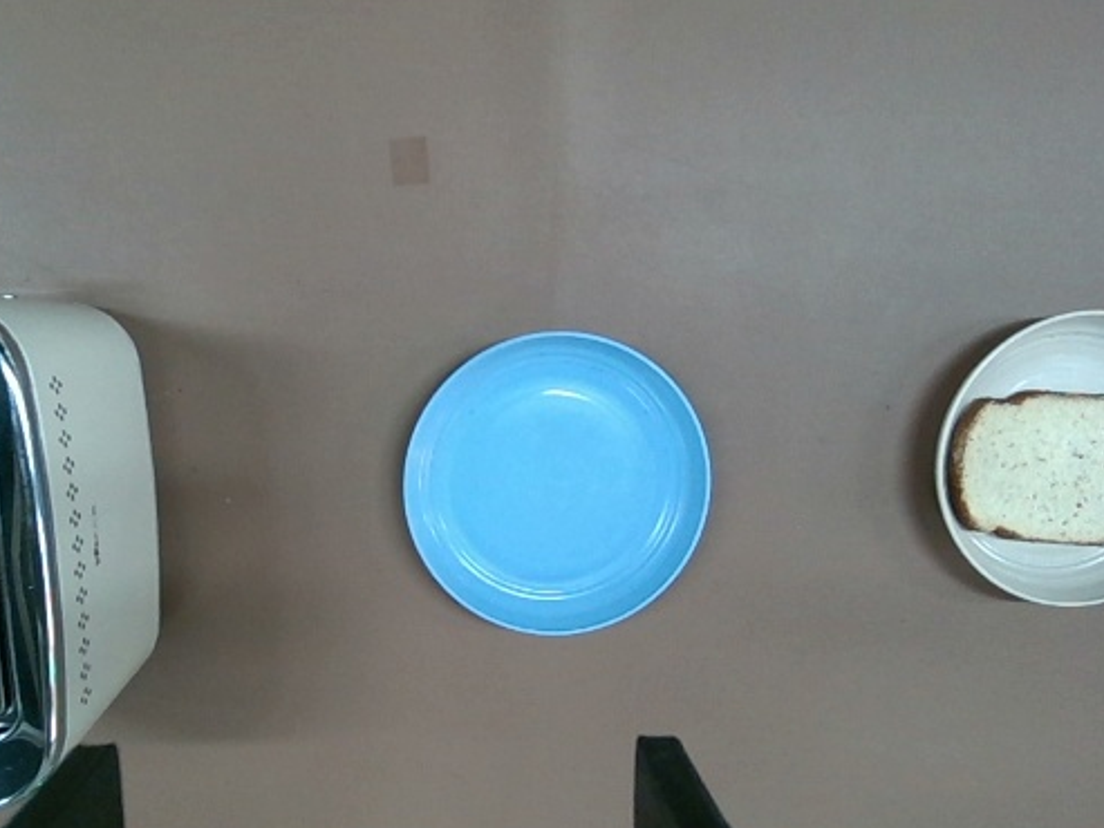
(1) Looking at the blue plate at (558, 462), how wide is it?
Options: 198 millimetres | 103 millimetres | 27 millimetres | 53 millimetres
Solution: 198 millimetres
(2) I'd like to know the distance between the blue plate at (558, 462) and the toast slice at (1046, 466).
Options: 1513 millimetres | 325 millimetres | 3263 millimetres | 702 millimetres
Solution: 325 millimetres
